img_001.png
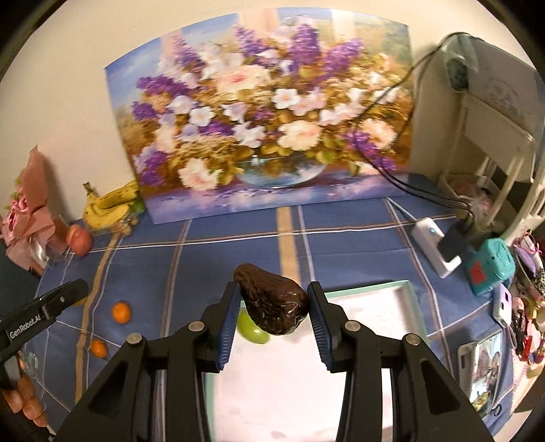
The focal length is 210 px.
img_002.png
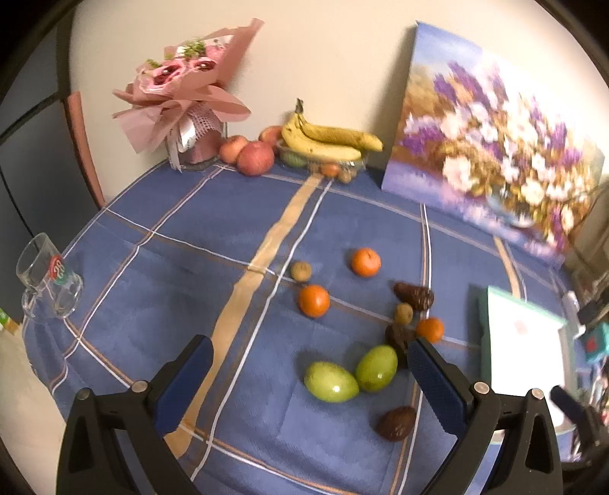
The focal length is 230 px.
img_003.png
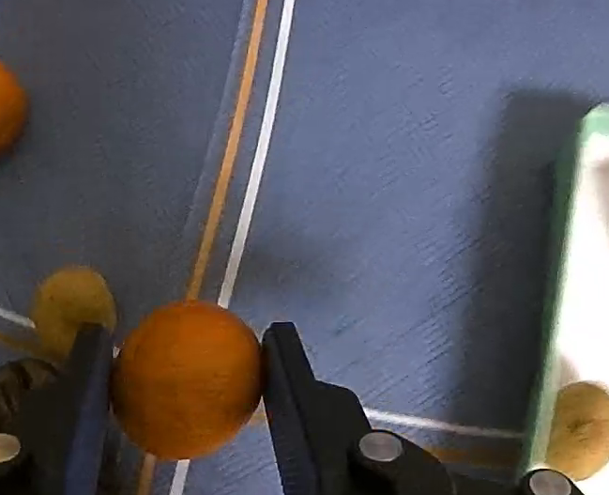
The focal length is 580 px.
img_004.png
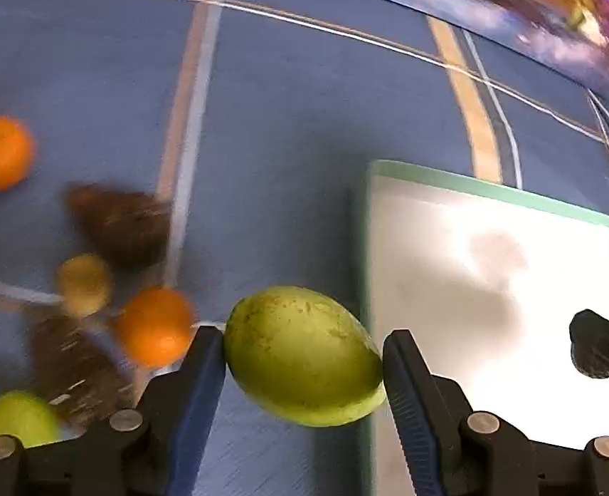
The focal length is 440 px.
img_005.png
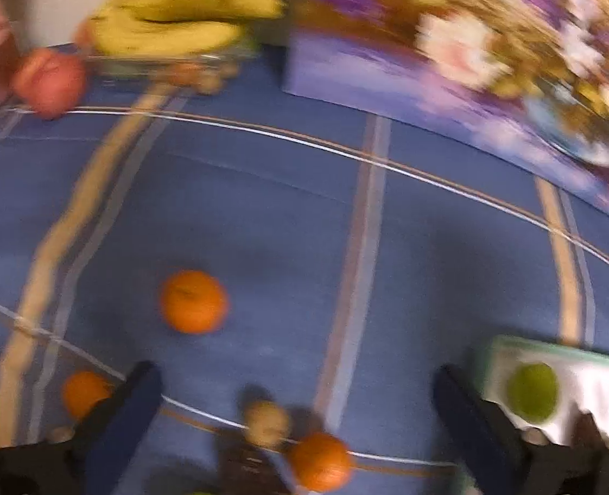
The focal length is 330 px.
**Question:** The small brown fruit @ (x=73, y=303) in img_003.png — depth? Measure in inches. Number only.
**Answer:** 6.0

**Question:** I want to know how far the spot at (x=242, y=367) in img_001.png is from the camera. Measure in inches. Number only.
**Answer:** 9.5

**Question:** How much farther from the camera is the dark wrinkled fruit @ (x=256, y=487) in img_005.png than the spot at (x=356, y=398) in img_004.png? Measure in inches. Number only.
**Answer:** 1.2

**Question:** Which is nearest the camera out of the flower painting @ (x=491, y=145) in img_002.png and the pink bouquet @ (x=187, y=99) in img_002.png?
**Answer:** pink bouquet

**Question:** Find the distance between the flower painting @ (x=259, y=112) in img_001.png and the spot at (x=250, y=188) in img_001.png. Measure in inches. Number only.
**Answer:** 5.8

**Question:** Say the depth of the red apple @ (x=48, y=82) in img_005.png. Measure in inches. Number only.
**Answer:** 9.5

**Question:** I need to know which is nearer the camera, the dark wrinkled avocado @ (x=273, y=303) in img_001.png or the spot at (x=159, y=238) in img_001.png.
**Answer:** dark wrinkled avocado @ (x=273, y=303) in img_001.png

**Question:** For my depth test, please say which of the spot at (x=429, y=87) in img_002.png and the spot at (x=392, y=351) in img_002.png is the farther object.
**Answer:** spot at (x=429, y=87) in img_002.png

